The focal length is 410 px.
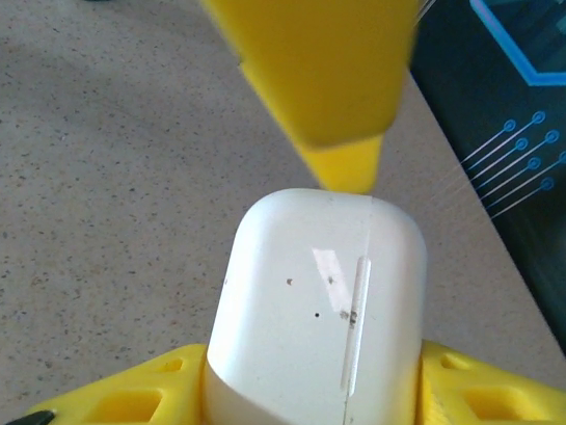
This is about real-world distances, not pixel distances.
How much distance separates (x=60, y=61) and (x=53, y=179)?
130 mm

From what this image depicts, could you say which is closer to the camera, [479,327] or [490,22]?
[479,327]

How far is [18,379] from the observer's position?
0.234m

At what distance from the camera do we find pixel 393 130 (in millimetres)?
599

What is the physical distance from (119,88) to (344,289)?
1.225ft

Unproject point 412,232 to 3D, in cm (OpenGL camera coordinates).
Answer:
(2.8, -0.4, -8.6)

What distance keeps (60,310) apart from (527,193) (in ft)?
1.977

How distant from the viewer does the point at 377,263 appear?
3.20 inches

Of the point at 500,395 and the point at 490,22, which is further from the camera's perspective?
the point at 490,22

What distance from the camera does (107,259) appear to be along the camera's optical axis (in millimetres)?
296

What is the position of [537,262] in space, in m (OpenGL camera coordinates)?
(0.367, -0.072, -0.564)

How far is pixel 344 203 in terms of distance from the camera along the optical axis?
88mm

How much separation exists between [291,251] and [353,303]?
0.054ft

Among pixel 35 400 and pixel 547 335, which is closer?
pixel 35 400

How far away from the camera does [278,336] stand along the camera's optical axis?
0.079 metres

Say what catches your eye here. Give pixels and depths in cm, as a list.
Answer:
- white charging case (318, 316): 7.9 cm

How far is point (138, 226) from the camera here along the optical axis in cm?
32.1

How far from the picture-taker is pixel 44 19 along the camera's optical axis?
390mm
